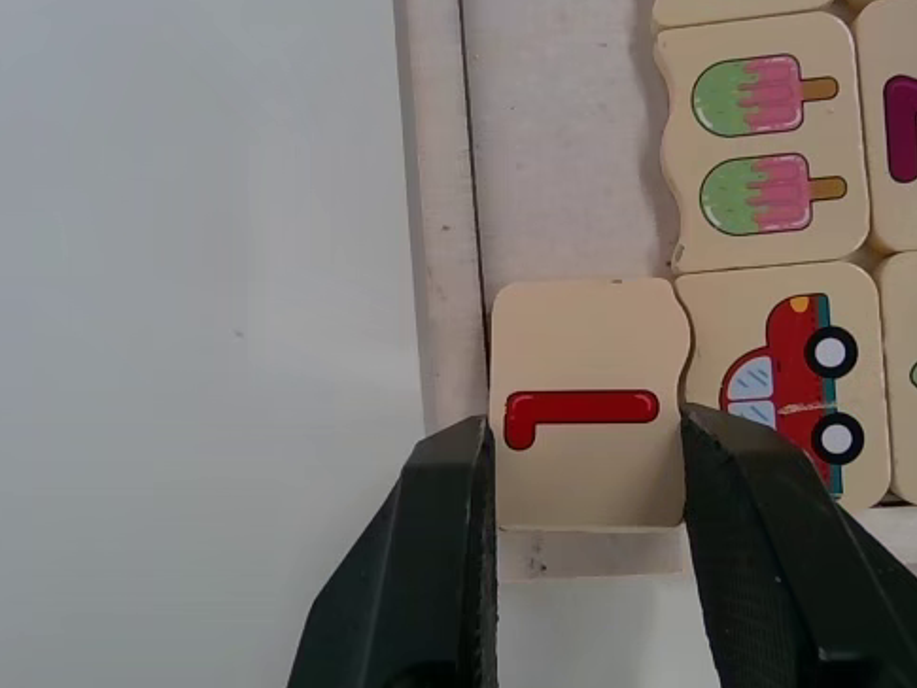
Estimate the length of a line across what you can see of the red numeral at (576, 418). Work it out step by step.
Actual size ≈ 2.0 cm
Edge pixels: (505, 421), (656, 416)
Apparent size = sqrt((656 - 505)^2 + (421 - 416)^2) = 151 px
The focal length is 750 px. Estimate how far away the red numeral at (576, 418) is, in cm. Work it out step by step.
Distance from the camera = focal length * actual size / apparent size = 750 * 2.0 / 151 = 9.9 cm
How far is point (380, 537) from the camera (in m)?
0.07
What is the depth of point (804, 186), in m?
0.11
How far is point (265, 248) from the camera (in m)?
0.12
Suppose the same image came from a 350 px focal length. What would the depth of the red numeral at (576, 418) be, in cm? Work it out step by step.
Distance from the camera = focal length * actual size / apparent size = 350 * 2.0 / 151 = 4.6 cm
